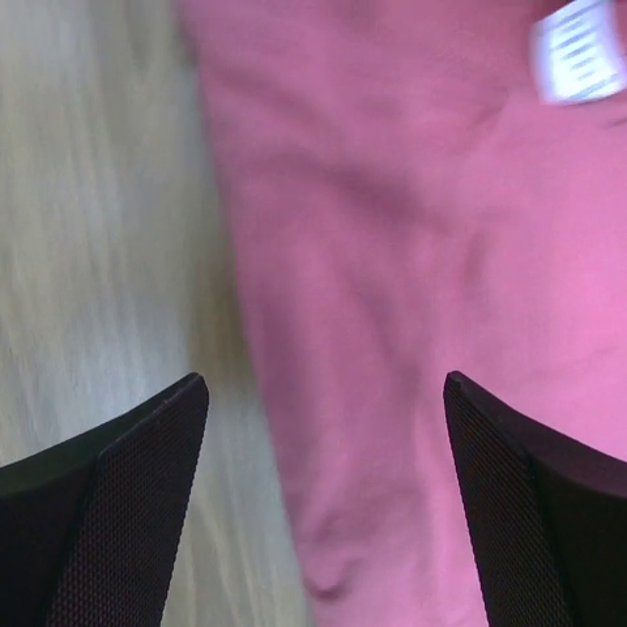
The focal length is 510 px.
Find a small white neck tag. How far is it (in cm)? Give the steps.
Location: (581, 65)
Opposite edges: (534, 64), (619, 40)
Size in the image = sqrt((619 - 534)^2 + (64 - 40)^2) = 88 px
Physical size: about 2.9 cm
Depth = focal length * physical size / size in the image = 510 * 2.9 / 88 = 16.8 cm
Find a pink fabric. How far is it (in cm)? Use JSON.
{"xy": [434, 222], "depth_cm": 17.6}
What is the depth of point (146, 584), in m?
0.105
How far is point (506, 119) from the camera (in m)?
0.172
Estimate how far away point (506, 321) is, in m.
0.189
